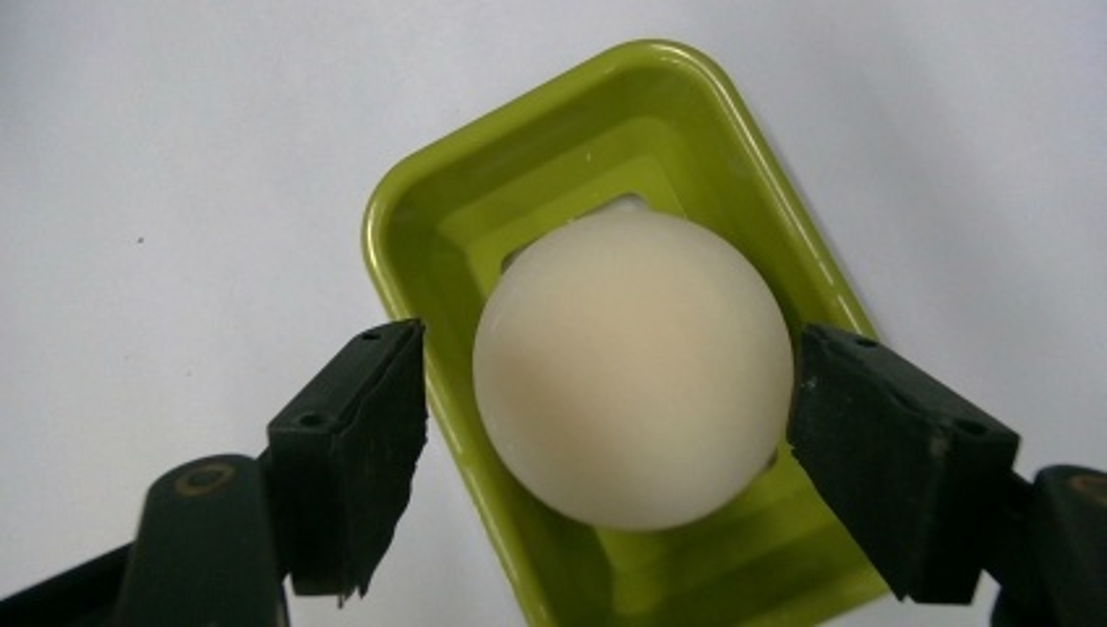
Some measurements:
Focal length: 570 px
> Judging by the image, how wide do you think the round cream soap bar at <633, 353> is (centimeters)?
6.3 centimeters or so.
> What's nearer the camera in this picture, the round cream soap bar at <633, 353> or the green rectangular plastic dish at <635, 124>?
The closer one is the round cream soap bar.
